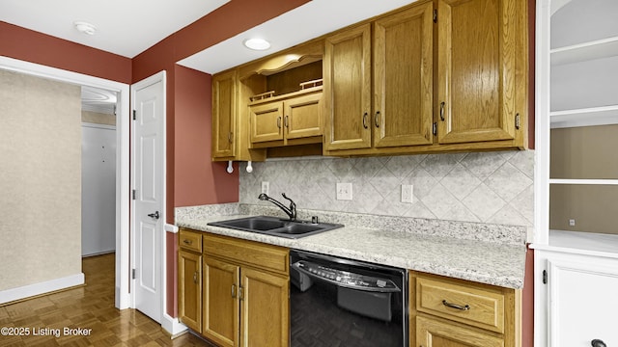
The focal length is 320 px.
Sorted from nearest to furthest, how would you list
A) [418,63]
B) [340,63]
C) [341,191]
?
[418,63] → [340,63] → [341,191]

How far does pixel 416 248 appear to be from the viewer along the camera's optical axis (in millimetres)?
1519

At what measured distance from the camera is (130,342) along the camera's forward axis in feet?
7.80

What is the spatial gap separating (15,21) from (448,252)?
10.7ft

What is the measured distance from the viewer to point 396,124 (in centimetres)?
169

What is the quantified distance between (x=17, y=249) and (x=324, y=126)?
3466 millimetres

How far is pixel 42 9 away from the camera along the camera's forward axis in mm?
2160

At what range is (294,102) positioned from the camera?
7.21 ft

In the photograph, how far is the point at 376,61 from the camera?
175 centimetres

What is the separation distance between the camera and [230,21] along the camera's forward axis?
206cm

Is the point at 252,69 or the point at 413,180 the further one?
the point at 252,69

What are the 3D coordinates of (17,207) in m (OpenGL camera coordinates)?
(-2.96, -0.35, -3.24)

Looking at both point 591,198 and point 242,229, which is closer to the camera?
point 591,198

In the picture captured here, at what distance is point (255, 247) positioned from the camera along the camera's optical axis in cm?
191

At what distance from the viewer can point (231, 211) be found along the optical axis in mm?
2889

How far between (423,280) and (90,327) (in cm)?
275

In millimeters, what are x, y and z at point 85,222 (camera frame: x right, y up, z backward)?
(-3301, -720, -4711)

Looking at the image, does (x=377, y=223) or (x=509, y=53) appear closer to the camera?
(x=509, y=53)

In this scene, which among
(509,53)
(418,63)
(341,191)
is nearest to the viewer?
(509,53)

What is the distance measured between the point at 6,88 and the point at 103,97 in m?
1.16

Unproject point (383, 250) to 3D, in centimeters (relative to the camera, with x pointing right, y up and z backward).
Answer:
(35, -36, -148)

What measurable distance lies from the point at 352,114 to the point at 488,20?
773mm

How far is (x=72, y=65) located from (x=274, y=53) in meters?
1.76
